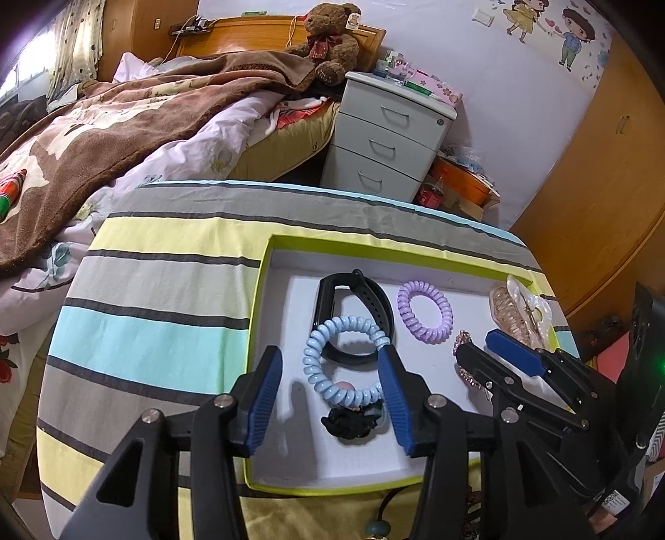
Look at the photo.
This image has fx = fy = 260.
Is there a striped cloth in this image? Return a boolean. true
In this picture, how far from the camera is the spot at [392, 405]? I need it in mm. Around 89 mm.
